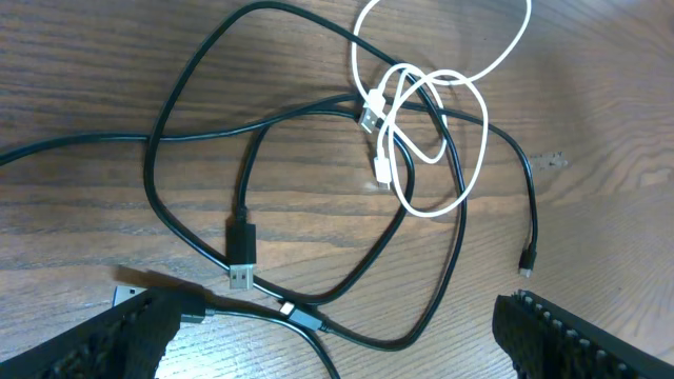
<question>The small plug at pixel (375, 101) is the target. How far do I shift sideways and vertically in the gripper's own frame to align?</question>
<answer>right by 2.5 cm / up by 2.2 cm</answer>
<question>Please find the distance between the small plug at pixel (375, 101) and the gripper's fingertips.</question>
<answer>17.4 cm</answer>
